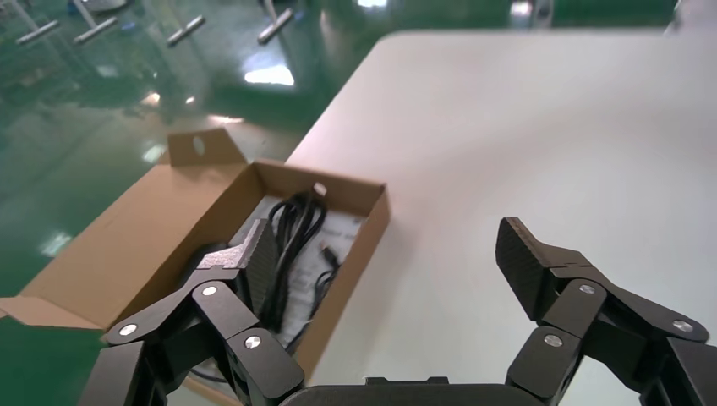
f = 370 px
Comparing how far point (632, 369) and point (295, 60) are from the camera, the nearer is point (632, 369).
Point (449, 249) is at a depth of 0.378 metres.
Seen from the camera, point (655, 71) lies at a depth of 0.500 metres.
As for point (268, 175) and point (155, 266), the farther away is point (268, 175).
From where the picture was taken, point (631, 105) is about 0.464 metres away.
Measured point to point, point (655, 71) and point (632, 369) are 0.569 metres apart.
